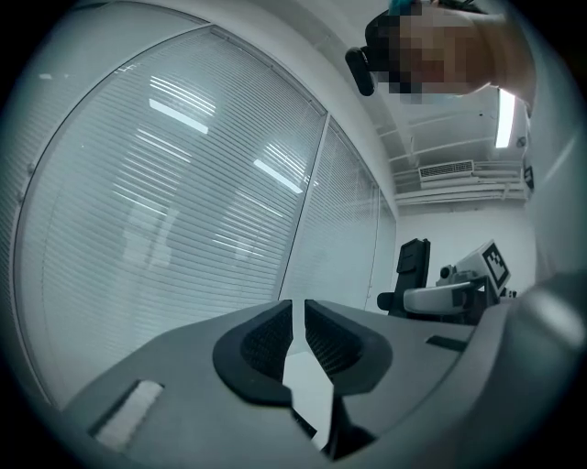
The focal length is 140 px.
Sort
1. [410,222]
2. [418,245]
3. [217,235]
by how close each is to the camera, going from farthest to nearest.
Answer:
[410,222] > [217,235] > [418,245]

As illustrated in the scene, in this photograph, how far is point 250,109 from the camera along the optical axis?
50.0 centimetres

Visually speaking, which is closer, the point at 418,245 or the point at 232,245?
the point at 418,245

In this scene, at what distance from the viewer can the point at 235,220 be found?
1.574 ft

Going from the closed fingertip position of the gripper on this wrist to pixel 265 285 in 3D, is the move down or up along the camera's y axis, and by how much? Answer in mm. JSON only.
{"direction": "down", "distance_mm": 164}

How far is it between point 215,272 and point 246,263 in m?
0.116

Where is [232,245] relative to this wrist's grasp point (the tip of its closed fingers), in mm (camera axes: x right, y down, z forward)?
(-230, -13, 362)

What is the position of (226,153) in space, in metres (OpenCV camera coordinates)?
(-0.257, -0.304, 0.447)

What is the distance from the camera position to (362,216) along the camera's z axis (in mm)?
1152

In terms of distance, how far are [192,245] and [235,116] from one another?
544 mm

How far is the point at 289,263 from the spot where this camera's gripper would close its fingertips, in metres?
0.481

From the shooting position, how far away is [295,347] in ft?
2.057

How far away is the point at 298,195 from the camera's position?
67.8 centimetres

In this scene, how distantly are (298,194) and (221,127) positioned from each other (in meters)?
0.453

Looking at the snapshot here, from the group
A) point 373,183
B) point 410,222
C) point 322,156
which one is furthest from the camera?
point 410,222

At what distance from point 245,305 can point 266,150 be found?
66.5 centimetres

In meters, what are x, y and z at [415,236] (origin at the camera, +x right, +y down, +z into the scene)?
(2.106, 0.053, 1.949)

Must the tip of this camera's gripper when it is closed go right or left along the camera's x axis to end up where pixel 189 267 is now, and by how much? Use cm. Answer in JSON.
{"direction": "left", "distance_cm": 34.2}

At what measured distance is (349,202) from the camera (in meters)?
1.012

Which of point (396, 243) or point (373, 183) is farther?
point (396, 243)

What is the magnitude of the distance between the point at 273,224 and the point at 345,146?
39.54 inches

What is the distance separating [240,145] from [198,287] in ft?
1.817

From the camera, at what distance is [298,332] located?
2.131 ft

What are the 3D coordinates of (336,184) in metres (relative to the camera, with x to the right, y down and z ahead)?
(0.285, -0.338, 0.897)

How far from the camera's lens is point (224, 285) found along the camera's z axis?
0.444 meters

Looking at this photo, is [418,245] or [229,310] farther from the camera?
[229,310]

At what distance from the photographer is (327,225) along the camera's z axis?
32.15 inches
